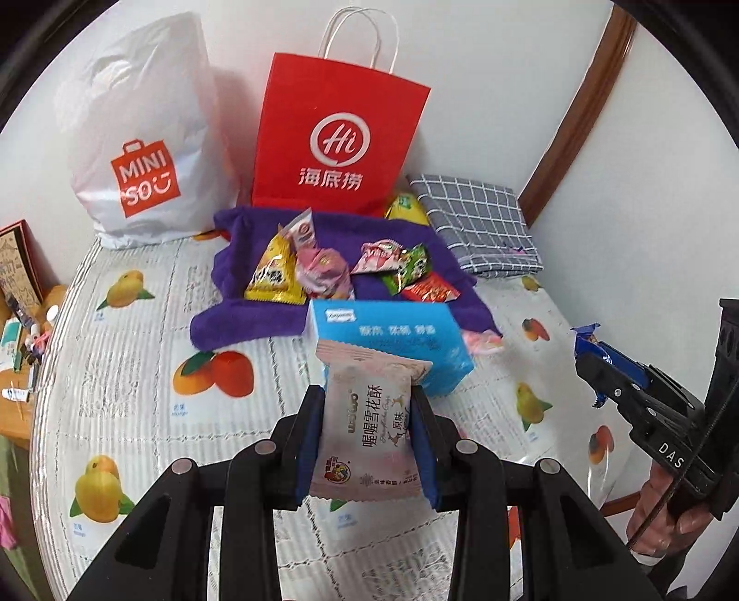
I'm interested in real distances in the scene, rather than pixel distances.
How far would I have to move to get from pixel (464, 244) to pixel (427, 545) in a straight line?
45.6 centimeters
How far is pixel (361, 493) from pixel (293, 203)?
40.9 centimeters
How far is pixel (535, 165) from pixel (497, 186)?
15.8 centimeters
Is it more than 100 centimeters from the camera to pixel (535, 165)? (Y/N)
N
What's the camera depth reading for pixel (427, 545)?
18.8 centimeters
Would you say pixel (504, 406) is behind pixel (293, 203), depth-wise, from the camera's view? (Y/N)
N
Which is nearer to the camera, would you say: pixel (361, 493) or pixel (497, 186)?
Pixel (361, 493)
